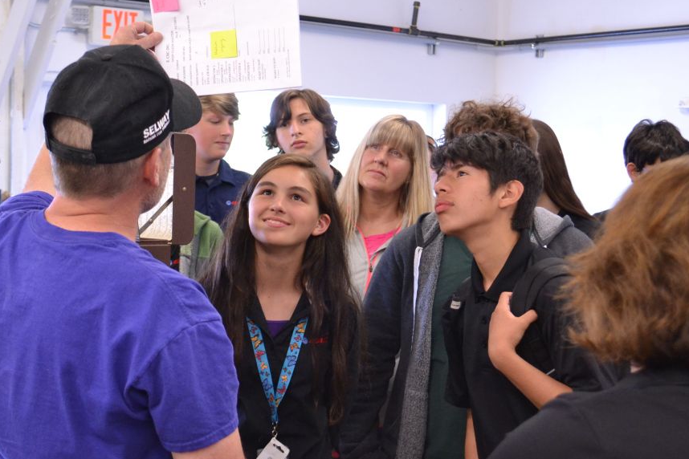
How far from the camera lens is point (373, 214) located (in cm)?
281

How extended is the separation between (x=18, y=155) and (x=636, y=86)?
182 inches

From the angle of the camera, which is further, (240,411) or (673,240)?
(240,411)

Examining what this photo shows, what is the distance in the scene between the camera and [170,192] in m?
1.68

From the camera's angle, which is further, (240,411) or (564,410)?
(240,411)

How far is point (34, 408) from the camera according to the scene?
117cm

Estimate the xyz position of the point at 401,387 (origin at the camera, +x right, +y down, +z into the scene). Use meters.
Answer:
(0.13, 0.35, 2.11)

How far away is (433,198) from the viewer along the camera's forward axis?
288cm

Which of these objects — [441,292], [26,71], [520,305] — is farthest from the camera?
[26,71]

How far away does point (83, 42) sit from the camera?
602 cm

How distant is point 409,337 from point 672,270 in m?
1.19

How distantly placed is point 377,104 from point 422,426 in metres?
5.85

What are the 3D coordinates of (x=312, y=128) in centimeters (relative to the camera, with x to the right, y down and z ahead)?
(-11, -34, 315)

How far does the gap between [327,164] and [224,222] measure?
27.2 inches

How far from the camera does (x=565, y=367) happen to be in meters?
1.67

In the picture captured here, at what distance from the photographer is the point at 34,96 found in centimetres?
575

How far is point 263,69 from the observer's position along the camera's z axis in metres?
2.11

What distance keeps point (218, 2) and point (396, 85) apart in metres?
5.65

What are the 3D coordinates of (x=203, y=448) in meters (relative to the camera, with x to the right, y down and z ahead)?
(-0.17, 0.26, 1.14)

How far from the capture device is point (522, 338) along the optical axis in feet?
5.66

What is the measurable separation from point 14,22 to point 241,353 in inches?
161

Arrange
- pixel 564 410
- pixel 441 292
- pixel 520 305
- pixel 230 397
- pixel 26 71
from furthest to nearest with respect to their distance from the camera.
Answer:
1. pixel 26 71
2. pixel 441 292
3. pixel 520 305
4. pixel 230 397
5. pixel 564 410

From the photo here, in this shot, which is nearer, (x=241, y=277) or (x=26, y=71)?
(x=241, y=277)
